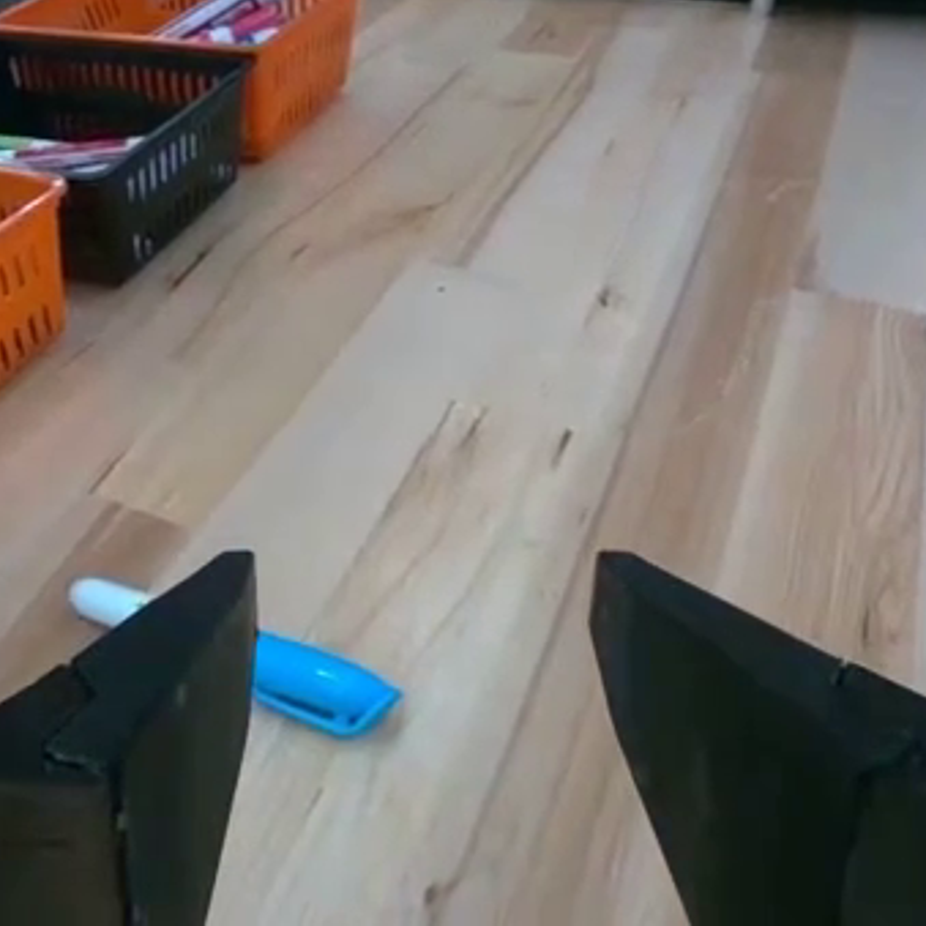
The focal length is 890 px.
| the blue-capped marker at (318, 689) forward separation from the gripper tips along the gripper's pointing direction | 7.0 centimeters |
| TCP lateral offset to the blue-capped marker at (318, 689) | 1.7 centimeters left |
